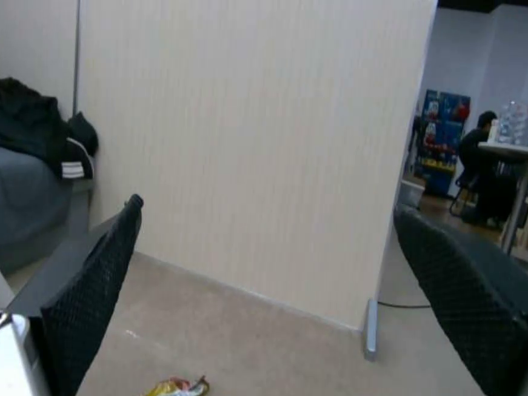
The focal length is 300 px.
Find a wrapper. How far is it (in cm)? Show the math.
Pixel: (169, 393)
Edges: (143, 394), (209, 389)
Span in the image = sqrt((209 - 143)^2 + (394 - 389)^2) = 66 px
Physical span ≈ 15.5 cm
Depth = focal length * physical span / span in the image = 300 * 15.5 / 66 = 70.5 cm
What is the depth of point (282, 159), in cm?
109.9
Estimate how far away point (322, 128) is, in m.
1.05
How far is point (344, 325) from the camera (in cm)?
112.8
